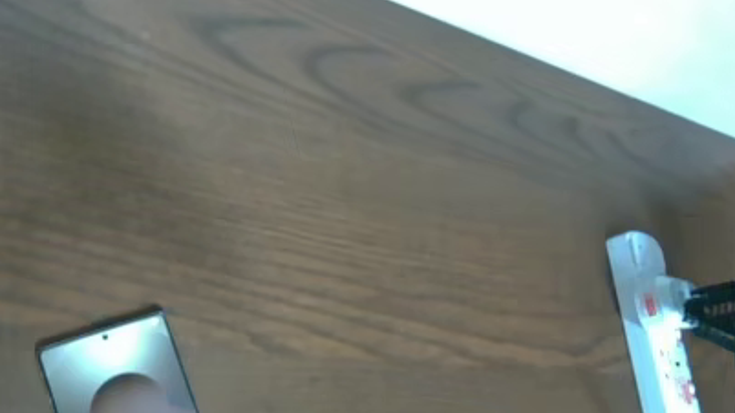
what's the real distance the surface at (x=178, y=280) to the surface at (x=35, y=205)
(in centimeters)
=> 9.8
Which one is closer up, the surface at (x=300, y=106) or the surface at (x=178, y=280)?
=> surface at (x=178, y=280)
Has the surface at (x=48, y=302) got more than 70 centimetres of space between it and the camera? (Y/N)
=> N
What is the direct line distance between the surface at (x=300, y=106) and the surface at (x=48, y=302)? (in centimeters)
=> 25.1
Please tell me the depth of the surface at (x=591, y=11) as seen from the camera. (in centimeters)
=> 66.4
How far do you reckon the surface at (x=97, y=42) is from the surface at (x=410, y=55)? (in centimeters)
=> 29.7
